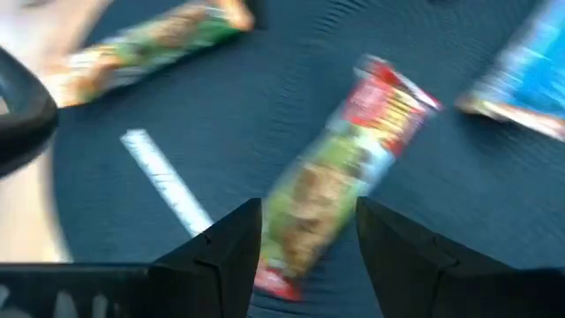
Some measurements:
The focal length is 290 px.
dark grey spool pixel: no dark grey spool visible
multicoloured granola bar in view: yes
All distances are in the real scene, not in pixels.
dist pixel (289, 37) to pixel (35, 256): 20.3 centimetres
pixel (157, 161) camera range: 17.3 centimetres
